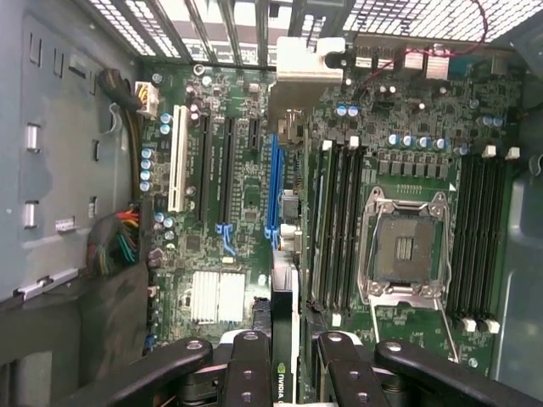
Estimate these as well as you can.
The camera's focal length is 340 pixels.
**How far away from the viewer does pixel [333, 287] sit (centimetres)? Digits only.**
28.8

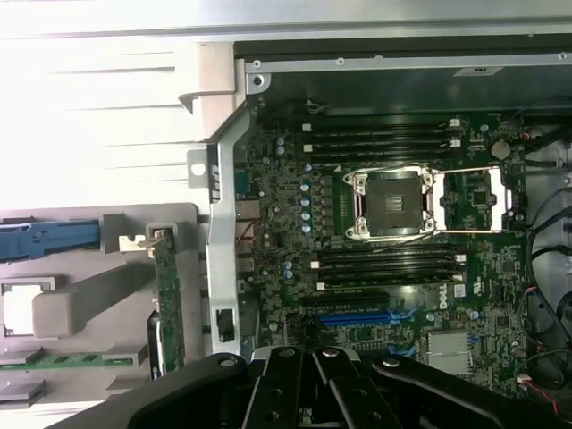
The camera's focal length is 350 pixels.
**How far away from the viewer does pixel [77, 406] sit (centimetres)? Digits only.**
37.1

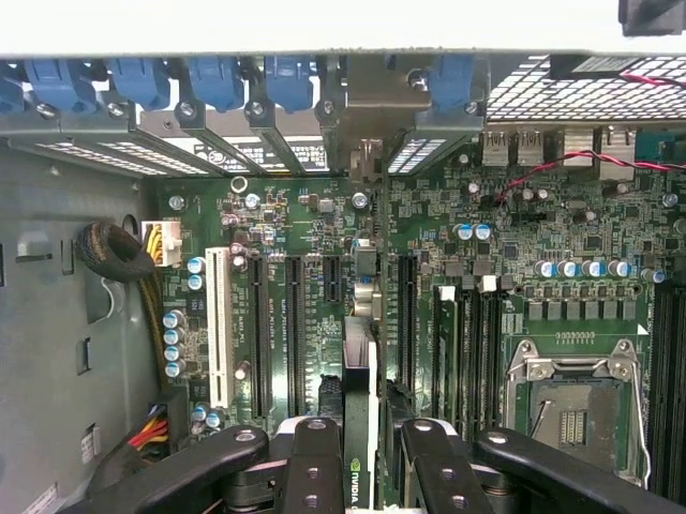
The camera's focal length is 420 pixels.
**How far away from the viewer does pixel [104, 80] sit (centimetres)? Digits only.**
11.7

